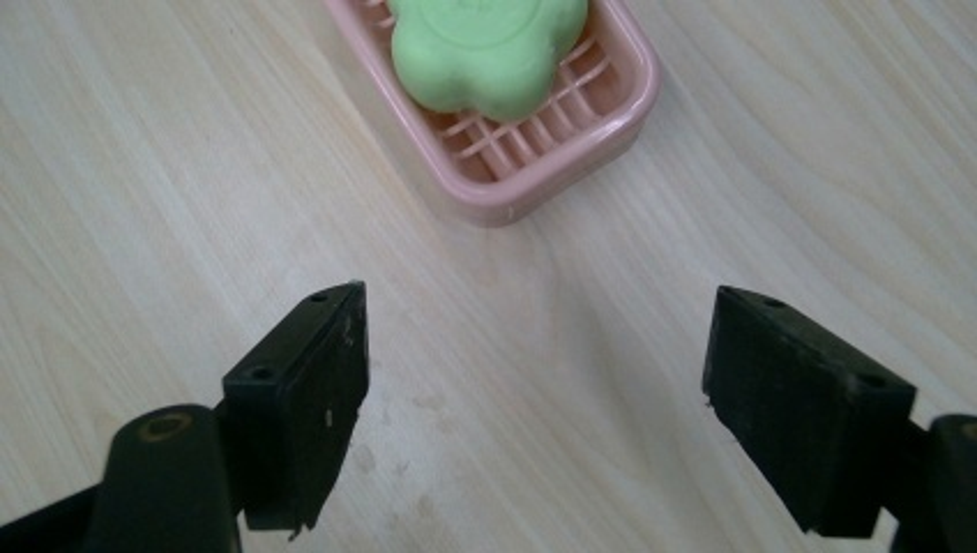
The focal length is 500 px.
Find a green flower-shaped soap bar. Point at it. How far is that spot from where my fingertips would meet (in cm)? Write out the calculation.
Where the fingertips would meet: at (527, 305), depth ~ 11.2 cm
Green flower-shaped soap bar: at (480, 49), depth ~ 14.8 cm
Ahead = object depth - fingertip depth = 14.8 - 11.2 = 3.6 cm
Right of the fingertips ~ -1.1 cm
Down from the fingertips ~ -7.4 cm
Distance = sqrt(ahead**2 + right**2 + down**2) = sqrt(3.6**2 + (-1.1)**2 + (-7.4)**2) = 8.3 cm
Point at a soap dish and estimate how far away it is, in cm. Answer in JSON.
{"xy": [496, 167], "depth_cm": 18.2}
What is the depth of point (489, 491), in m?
0.19
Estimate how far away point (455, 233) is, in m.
0.20
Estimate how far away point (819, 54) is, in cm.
19.0
